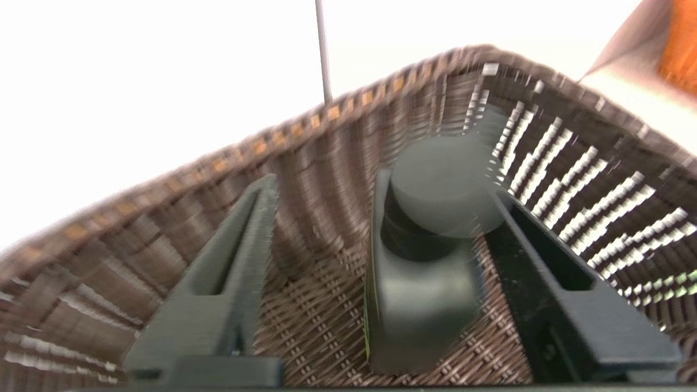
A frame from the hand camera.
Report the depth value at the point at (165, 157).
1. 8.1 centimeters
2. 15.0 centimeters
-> 2
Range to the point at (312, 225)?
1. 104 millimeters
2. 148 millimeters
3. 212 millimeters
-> 3
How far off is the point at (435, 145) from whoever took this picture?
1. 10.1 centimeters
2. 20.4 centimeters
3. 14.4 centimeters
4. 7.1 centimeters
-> 1
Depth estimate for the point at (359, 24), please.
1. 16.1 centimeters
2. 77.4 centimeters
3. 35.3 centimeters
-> 1
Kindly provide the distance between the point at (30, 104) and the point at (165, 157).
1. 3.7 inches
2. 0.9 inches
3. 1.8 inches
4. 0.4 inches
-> 3
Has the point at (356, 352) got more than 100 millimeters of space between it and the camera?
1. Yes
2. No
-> 1
